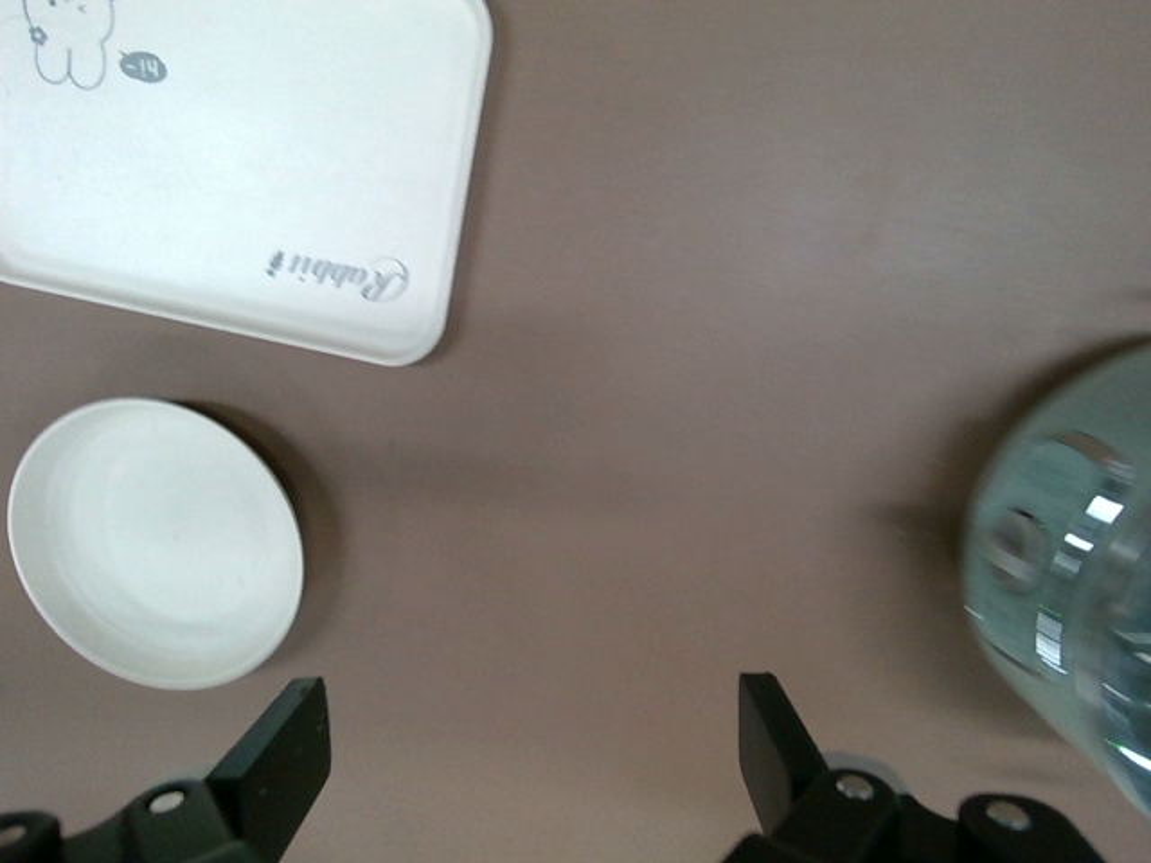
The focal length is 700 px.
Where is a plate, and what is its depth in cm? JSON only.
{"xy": [153, 534], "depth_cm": 47.1}
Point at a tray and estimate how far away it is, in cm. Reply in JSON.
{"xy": [238, 166], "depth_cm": 41.0}
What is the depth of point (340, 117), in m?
0.399
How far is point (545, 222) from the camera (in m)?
0.406
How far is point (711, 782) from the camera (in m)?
0.479
